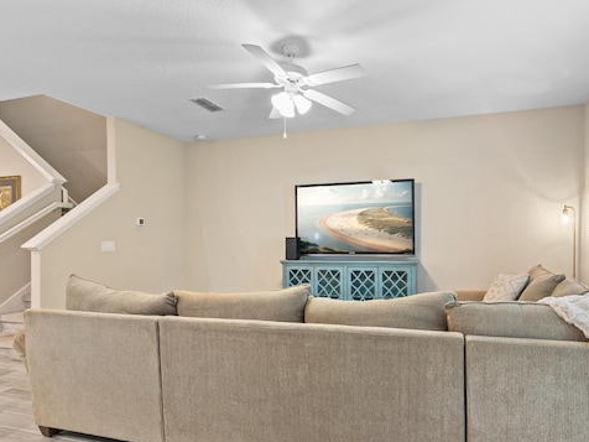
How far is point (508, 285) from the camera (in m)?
3.086
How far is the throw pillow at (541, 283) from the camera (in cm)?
250.8
